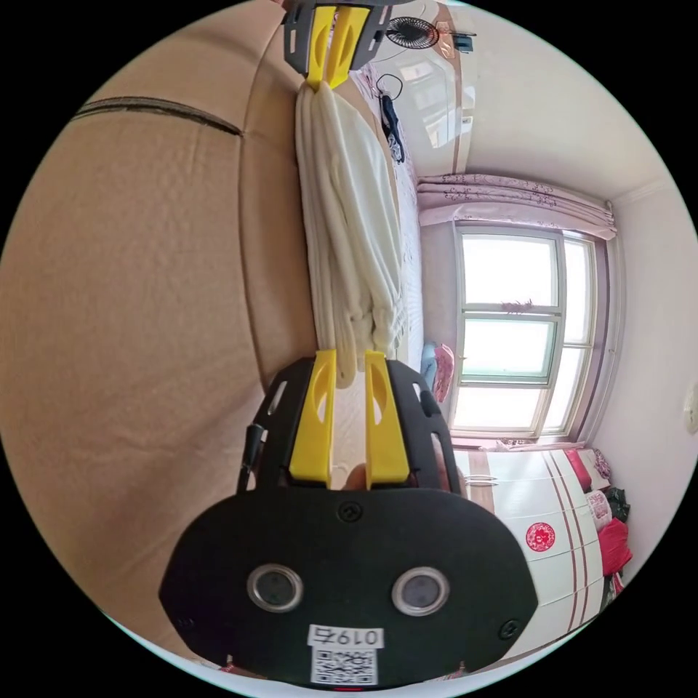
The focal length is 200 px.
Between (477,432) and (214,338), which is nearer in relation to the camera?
(214,338)

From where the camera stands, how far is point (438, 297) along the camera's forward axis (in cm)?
298.9

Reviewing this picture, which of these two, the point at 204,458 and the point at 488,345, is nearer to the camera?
the point at 204,458

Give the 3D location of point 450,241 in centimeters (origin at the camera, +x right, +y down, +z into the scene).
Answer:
(148.6, -170.0, 261.3)

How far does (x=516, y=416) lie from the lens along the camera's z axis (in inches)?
120.21

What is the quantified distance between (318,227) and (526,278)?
12.110ft

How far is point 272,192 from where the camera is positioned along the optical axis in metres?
0.17

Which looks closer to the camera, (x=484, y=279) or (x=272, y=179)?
(x=272, y=179)

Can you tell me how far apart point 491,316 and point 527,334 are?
753 millimetres

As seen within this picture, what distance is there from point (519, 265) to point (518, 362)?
160.7 cm

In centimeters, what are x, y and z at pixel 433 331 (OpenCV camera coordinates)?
(134.3, -39.4, 318.9)

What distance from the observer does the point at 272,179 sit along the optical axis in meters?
0.17

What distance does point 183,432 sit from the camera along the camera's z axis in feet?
0.37

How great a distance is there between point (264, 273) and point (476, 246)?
349.0cm

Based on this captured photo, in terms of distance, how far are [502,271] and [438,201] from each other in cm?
143.7

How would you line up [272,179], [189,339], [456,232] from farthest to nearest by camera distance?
1. [456,232]
2. [272,179]
3. [189,339]

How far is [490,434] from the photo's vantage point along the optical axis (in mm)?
3232

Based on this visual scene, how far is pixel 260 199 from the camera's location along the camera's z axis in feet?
0.53

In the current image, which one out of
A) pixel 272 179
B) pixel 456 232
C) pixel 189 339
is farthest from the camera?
pixel 456 232

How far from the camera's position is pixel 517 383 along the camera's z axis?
2.88m

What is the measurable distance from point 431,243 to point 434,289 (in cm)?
72.3

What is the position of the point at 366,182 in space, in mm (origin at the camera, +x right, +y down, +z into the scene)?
(21, -246, 232)

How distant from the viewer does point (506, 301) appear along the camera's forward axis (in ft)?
8.70
